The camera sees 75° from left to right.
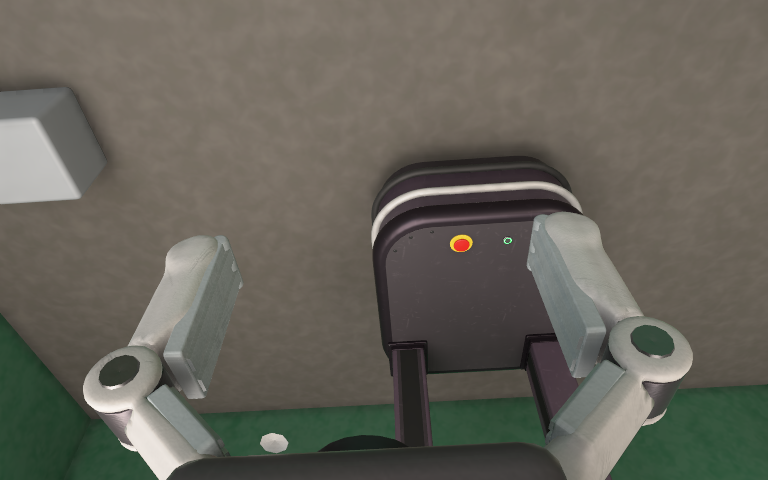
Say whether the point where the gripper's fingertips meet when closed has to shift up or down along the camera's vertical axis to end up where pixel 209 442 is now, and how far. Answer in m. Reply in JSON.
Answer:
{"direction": "down", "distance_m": 0.030}

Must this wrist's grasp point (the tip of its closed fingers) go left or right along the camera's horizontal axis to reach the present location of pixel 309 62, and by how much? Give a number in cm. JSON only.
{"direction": "left", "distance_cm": 16.0}

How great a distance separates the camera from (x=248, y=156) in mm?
1224

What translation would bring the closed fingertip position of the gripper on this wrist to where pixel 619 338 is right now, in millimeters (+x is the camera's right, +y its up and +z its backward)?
(41, -15, 35)

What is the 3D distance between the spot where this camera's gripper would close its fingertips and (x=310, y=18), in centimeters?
101.5

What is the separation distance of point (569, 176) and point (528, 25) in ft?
1.35

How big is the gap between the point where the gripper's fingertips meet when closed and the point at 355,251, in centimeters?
131.6

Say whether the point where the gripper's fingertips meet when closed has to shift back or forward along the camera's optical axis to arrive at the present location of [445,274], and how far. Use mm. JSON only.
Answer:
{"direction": "forward", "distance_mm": 999}

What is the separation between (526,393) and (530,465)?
80.55 inches

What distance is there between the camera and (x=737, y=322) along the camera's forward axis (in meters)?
1.67

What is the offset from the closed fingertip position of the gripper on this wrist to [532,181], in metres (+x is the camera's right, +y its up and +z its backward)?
(0.320, 0.127, -0.955)

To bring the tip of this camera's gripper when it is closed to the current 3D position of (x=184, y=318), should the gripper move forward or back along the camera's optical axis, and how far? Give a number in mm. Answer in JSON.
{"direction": "back", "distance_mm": 23}

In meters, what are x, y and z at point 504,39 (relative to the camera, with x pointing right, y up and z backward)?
(0.253, 0.421, -1.051)

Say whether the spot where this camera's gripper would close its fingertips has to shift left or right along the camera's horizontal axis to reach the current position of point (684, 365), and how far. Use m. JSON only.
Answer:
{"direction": "right", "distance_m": 0.049}

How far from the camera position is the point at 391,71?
1.09m

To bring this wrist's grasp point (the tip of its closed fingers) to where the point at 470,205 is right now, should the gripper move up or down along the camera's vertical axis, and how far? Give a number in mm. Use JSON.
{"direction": "up", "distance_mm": 73}

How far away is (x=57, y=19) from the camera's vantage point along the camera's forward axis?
3.315 ft

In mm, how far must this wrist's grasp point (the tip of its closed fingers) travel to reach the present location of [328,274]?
1385

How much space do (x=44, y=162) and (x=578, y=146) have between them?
1.20 meters

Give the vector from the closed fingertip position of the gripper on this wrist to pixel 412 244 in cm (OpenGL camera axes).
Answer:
(6.1, -0.8, -93.9)
